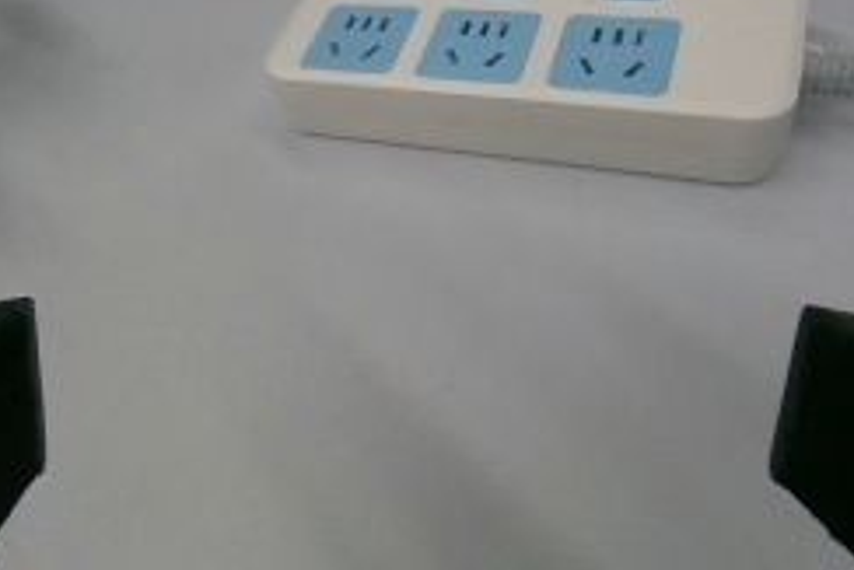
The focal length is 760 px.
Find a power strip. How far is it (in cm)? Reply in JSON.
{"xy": [589, 64], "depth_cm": 22.9}
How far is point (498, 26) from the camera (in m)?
0.248
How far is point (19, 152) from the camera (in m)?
0.326
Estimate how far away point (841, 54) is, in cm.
21.9
